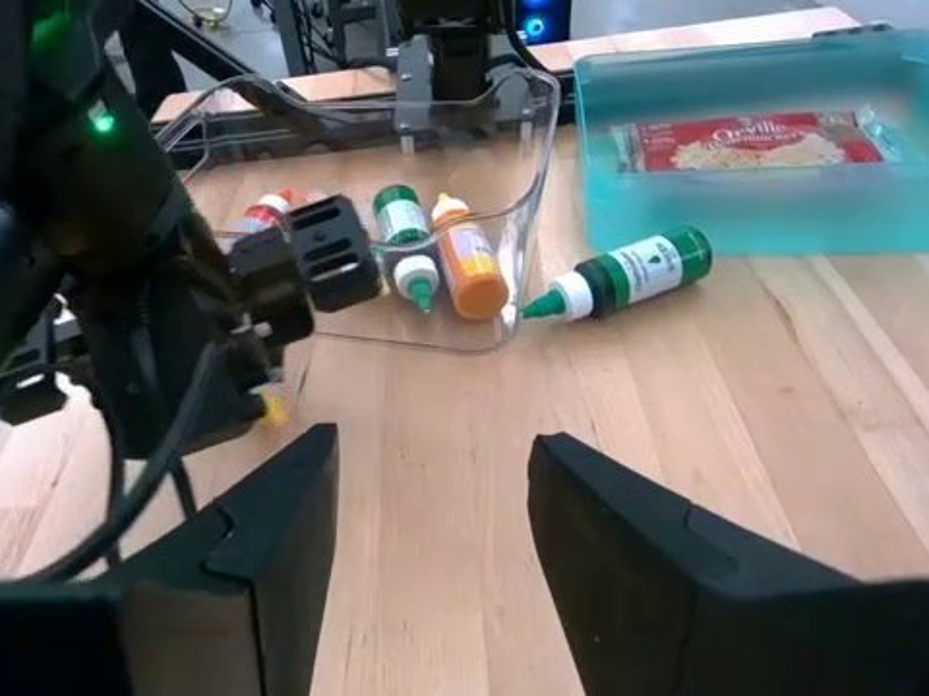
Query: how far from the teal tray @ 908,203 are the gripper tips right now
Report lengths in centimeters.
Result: 40.5
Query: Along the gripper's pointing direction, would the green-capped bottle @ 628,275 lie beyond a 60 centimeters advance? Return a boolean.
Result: false
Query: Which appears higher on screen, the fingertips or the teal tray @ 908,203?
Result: the teal tray @ 908,203
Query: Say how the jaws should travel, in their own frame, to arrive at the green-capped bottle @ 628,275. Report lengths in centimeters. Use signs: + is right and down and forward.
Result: (+13.4, +3.6, +26.6)
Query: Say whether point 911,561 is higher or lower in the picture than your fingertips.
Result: lower
